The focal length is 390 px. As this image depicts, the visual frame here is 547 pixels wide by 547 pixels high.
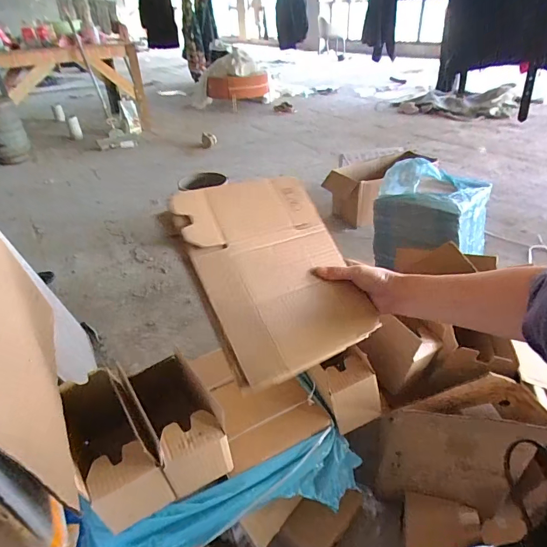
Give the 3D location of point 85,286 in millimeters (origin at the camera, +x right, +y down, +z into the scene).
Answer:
(-853, 58, 1751)

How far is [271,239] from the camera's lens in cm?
52.9

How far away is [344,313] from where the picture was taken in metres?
0.51

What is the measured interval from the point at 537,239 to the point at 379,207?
1.26 meters

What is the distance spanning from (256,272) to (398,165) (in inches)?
34.22

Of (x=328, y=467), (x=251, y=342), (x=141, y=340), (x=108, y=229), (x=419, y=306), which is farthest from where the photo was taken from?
(x=108, y=229)

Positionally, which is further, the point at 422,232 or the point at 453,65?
the point at 453,65

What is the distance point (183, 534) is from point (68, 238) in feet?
6.42

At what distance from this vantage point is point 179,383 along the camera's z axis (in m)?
0.62

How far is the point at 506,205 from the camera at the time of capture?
87.58 inches

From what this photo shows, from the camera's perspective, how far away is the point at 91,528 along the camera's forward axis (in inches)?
22.51

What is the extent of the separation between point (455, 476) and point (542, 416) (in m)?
0.22

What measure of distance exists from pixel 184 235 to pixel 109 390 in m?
0.30

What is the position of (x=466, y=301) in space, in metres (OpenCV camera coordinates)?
(0.235, 0.034, 0.469)

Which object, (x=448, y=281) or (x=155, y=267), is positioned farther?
(x=155, y=267)

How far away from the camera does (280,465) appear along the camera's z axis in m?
0.66

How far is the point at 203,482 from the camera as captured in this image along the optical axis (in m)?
0.61

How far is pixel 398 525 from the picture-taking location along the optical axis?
89.1cm

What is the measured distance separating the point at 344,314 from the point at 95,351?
1.19m

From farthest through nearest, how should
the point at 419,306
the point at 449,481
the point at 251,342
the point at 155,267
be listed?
the point at 155,267
the point at 449,481
the point at 419,306
the point at 251,342

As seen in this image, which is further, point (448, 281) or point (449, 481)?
point (449, 481)

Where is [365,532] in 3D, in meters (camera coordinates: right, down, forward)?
(0.212, 0.596, 0.888)

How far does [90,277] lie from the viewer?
1.82 meters
